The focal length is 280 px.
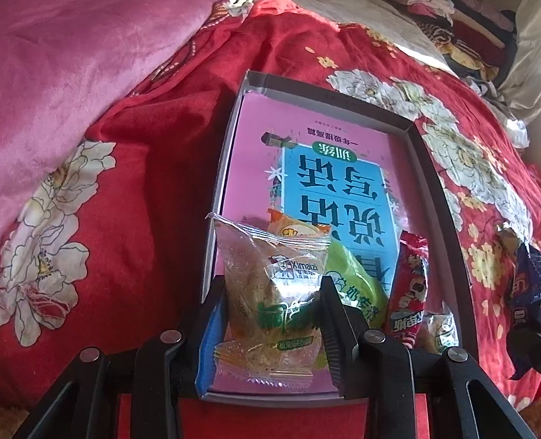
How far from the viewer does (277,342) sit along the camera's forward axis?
0.328 ft

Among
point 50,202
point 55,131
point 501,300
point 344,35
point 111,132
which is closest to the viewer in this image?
point 55,131

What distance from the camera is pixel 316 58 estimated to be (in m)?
0.385

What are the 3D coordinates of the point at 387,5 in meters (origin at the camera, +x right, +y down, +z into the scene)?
(0.640, -1.179, 1.105)

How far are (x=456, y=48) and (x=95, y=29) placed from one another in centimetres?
183.0

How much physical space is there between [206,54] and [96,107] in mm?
171

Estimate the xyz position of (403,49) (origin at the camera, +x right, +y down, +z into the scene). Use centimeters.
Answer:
(39.2, -50.4, 64.9)

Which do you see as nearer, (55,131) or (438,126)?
(55,131)

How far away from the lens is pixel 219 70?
290mm

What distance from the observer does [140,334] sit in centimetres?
16.0

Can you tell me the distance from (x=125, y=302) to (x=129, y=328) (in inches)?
0.72

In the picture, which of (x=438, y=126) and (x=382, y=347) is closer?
(x=382, y=347)

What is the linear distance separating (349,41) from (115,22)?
0.486 m

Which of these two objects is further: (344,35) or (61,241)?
(344,35)

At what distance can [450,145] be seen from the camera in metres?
0.365

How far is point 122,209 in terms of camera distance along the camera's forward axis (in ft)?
0.669

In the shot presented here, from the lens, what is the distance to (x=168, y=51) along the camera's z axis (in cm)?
29.3

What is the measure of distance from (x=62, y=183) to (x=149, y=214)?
97mm

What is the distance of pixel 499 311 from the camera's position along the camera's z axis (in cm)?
23.6

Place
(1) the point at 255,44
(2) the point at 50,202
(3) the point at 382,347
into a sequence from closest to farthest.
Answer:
(3) the point at 382,347, (2) the point at 50,202, (1) the point at 255,44

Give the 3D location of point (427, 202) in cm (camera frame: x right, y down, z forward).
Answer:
(17.4, -1.8, 27.5)

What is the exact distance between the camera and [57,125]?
6.68 inches

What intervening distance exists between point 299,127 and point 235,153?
0.083m
